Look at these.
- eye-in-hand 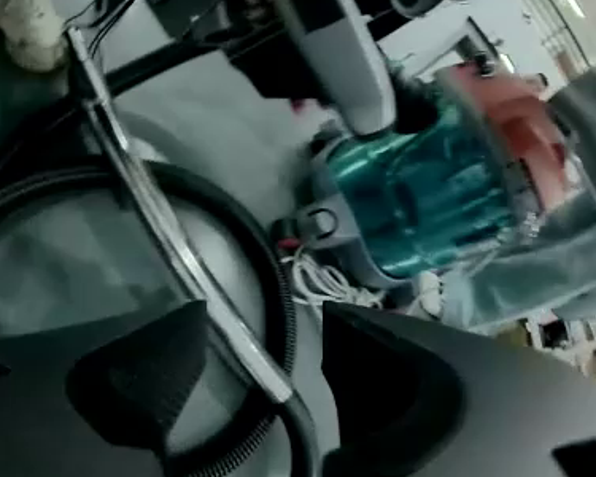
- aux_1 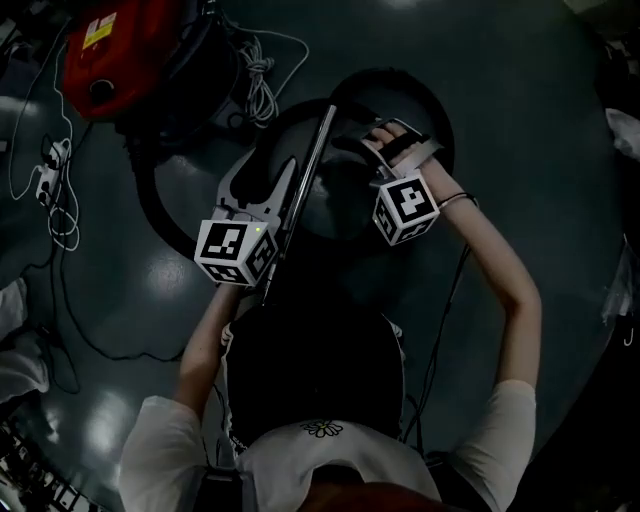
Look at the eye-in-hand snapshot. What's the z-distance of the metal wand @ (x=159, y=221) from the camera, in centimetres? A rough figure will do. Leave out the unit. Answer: 22
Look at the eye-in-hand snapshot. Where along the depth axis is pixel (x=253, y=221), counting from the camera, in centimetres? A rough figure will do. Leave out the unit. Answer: 34
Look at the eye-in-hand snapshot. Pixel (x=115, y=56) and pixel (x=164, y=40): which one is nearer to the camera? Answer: pixel (x=115, y=56)
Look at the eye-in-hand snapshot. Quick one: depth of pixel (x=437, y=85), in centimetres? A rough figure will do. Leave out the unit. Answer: 29
